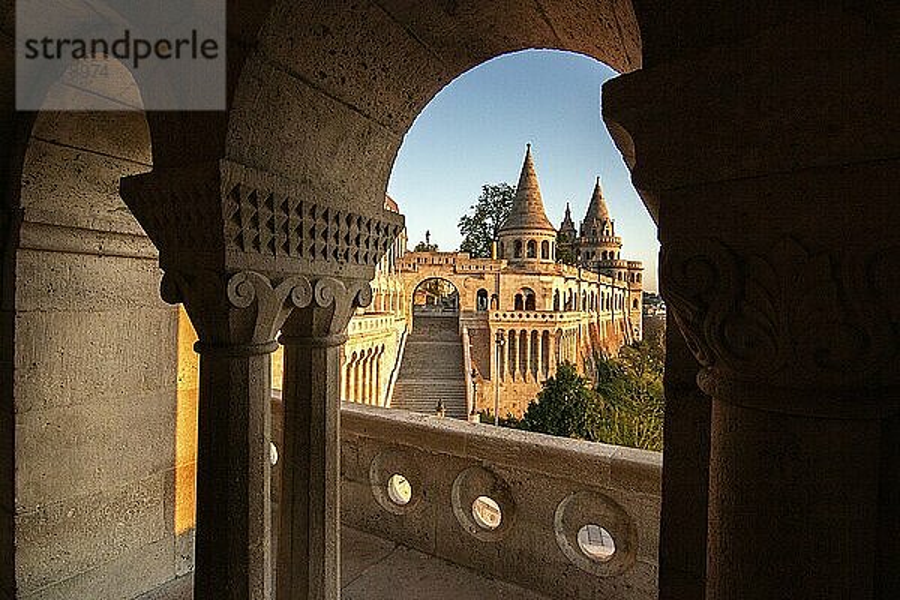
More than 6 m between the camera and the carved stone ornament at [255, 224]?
no
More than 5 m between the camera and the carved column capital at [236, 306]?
no
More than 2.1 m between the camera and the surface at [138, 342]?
yes
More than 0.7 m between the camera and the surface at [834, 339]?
yes
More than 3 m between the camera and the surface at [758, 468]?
no
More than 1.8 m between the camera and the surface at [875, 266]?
no
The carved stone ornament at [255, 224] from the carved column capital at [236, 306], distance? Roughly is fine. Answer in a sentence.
That's roughly 0.3 m.
